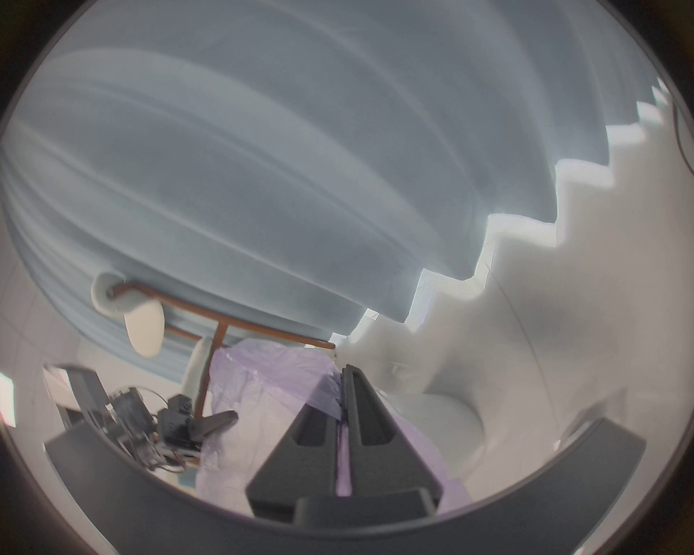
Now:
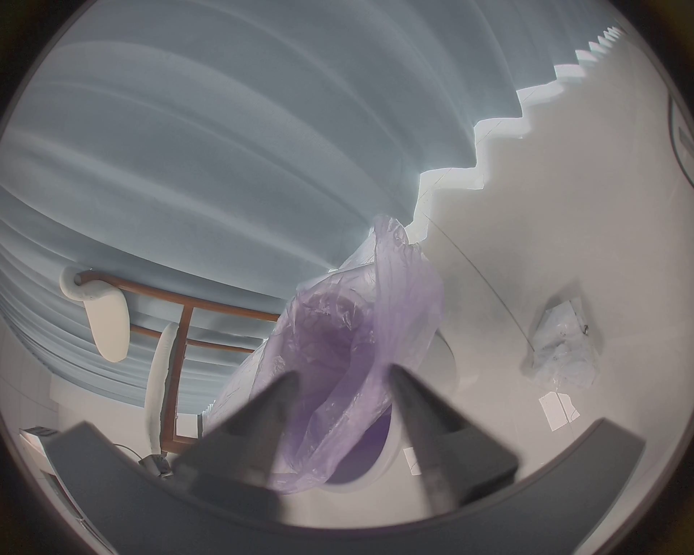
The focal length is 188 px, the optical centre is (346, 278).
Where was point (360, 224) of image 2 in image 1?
[414, 266]
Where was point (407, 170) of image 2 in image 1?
[477, 216]
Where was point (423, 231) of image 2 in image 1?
[480, 284]
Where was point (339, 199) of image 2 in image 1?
[393, 241]
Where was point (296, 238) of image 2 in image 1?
[341, 286]
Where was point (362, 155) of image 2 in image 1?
[430, 204]
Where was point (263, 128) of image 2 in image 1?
[307, 163]
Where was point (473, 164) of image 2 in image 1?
[552, 218]
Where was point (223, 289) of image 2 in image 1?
[259, 311]
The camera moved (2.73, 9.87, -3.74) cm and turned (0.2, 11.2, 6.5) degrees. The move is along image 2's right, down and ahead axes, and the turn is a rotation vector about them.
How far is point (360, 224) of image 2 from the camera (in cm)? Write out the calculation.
Same point in image 1: (414, 266)
Lens distortion: small
Corrected for the turn = (414, 266) rotated by (-0.2, -11.2, -6.5) degrees = (373, 262)
Disparity in y = 262 - 224 = 38 px
Pixels from centre = 262 - 278 = -16 px
Depth = (focal length * move down - pixels from centre * move ahead) / disparity = (188 * 9.87 - (-16) * (-3.74)) / 38 = (1855.56 - 59.84) / 38 = 1795.72 / 38 = 47.3 cm
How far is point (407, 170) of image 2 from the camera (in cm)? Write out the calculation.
Same point in image 1: (477, 216)
Lens distortion: too large to triangulate
Depth: about 36.7 cm
